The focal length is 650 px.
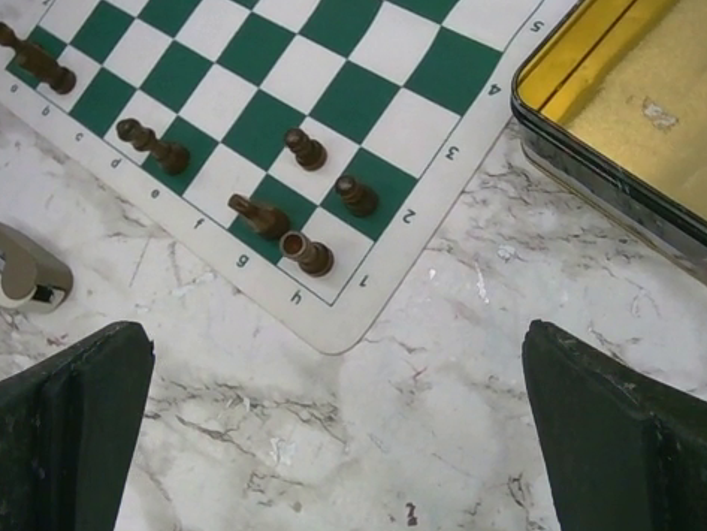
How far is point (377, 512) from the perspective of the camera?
0.28 meters

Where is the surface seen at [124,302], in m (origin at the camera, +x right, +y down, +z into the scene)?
(-0.125, 0.020, 0.356)

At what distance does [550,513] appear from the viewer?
262 millimetres

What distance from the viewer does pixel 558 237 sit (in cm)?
28.7

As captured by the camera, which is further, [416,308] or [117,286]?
[117,286]

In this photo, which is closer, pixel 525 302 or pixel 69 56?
pixel 525 302

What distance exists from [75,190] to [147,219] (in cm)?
5.9

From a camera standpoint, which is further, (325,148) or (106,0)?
(106,0)

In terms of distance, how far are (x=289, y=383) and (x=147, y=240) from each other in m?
0.12

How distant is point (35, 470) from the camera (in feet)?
0.32

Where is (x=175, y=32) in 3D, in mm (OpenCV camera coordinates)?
(-108, -141, 390)

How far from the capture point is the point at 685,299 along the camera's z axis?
10.39 inches

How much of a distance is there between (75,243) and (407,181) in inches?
7.89

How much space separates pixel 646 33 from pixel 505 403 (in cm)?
17.8

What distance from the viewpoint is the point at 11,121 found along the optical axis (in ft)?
1.38

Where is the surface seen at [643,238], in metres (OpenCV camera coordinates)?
(0.122, -0.011, 0.273)

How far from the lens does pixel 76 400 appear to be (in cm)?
11.3

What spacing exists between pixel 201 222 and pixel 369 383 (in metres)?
0.13

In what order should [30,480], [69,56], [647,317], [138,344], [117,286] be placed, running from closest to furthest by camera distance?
[30,480], [138,344], [647,317], [117,286], [69,56]

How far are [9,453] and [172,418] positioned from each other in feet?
0.81

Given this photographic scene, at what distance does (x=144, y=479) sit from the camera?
32.7cm

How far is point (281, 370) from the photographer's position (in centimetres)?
31.6

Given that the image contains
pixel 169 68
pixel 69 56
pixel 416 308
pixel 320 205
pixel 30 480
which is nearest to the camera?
pixel 30 480
